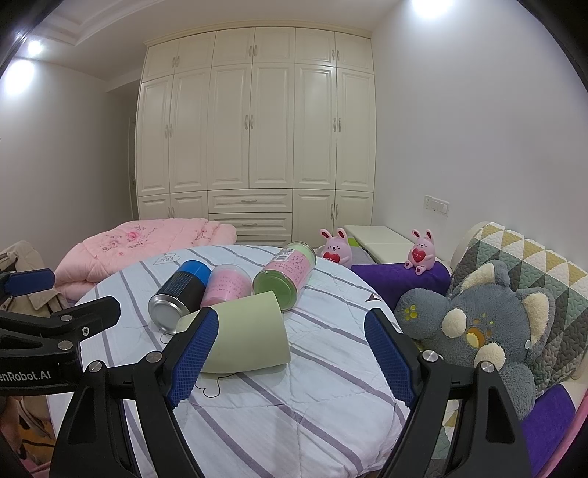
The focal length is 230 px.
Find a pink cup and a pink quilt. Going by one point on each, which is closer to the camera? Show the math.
Pink cup: at (229, 282), depth ≈ 27.6 cm
Pink quilt: at (105, 253), depth ≈ 81.2 cm
Depths: 27.6 < 81.2
Closer: pink cup
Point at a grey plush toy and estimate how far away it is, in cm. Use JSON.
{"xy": [444, 325], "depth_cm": 54.1}
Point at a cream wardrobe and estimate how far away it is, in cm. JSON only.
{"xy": [256, 125], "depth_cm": 176.7}
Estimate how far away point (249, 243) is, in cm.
213.6
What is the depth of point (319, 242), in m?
2.191
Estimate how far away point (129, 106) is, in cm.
226.4
